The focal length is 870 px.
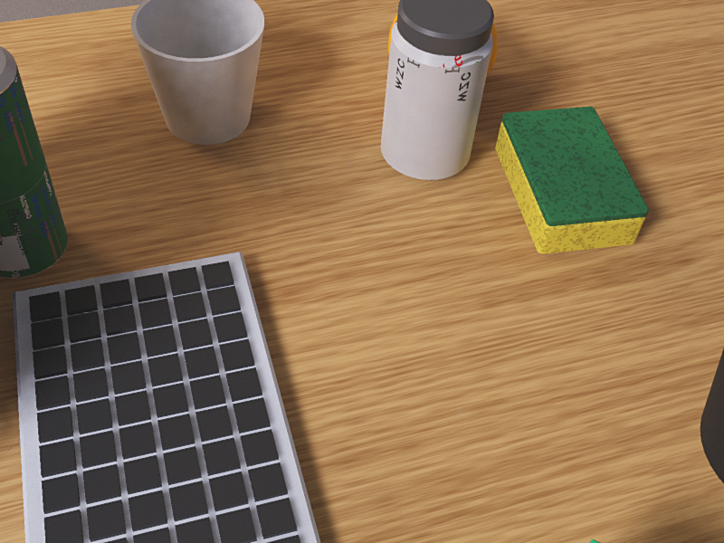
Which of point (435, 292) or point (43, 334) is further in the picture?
point (435, 292)

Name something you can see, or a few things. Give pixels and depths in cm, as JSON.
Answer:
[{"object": "jar", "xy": [435, 85], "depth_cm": 51.6}, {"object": "sponge", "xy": [569, 180], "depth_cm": 54.4}, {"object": "cup", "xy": [204, 84], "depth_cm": 54.3}]

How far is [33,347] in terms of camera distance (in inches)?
18.18

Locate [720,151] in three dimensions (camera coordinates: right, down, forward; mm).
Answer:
(254, -85, 619)

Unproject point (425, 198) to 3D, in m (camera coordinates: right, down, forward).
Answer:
(0.042, -0.048, 0.572)

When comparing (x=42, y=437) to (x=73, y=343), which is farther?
(x=73, y=343)

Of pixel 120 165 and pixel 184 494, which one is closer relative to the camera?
pixel 184 494

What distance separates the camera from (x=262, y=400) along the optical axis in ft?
1.470

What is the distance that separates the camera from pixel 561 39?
0.695 m

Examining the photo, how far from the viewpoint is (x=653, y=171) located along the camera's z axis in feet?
1.974

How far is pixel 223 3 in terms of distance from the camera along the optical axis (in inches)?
22.94

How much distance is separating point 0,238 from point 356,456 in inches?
8.96

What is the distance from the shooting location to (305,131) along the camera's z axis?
608 mm

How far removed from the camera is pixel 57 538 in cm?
39.6

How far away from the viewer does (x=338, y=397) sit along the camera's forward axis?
0.471 metres

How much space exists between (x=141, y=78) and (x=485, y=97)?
25.1 cm

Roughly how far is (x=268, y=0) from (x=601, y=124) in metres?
0.293

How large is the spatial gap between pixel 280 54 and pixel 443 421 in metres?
0.331
